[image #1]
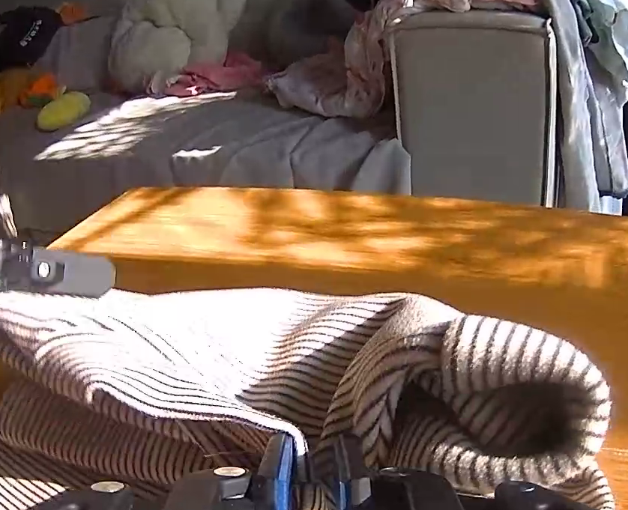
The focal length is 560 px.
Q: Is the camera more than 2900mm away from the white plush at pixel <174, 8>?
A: No.
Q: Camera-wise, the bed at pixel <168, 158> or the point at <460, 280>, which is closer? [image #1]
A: The point at <460, 280>.
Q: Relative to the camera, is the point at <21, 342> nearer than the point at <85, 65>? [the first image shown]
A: Yes.
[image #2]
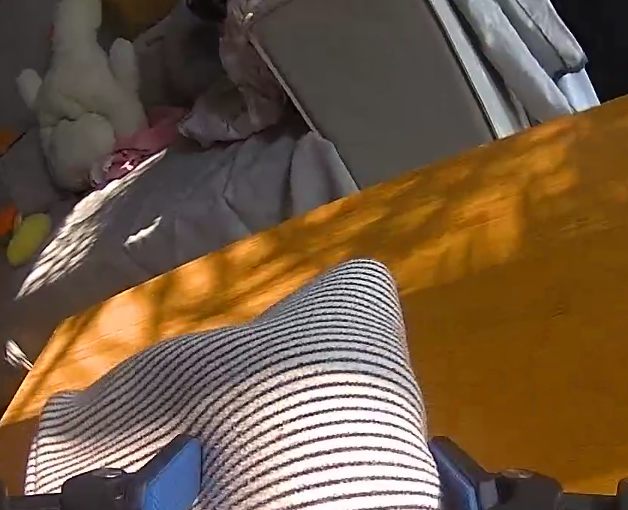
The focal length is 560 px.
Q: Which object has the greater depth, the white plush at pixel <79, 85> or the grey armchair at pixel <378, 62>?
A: The white plush.
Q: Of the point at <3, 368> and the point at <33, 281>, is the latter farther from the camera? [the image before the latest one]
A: No.
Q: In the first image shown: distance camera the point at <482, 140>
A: 811mm.
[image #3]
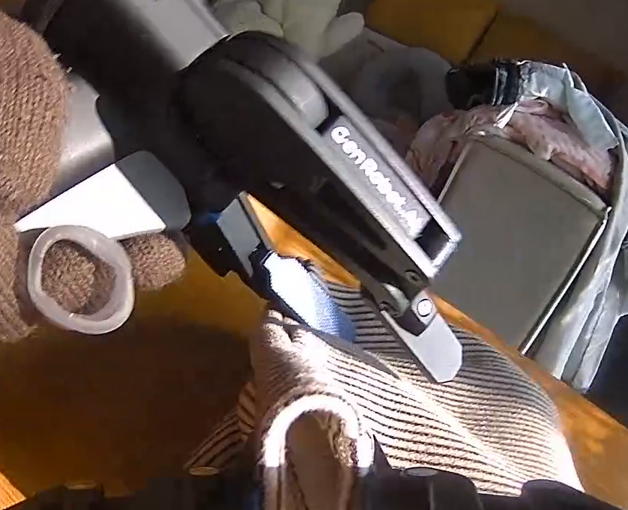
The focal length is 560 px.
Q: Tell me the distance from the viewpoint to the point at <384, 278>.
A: 166mm.
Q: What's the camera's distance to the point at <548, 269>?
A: 785mm.
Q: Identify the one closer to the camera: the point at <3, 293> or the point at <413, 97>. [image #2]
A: The point at <413, 97>.
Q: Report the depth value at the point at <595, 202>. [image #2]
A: 257mm.
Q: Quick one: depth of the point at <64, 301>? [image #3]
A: 146mm.
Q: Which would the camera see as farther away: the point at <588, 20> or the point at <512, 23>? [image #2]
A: The point at <588, 20>.
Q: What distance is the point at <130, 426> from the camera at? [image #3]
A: 225mm.
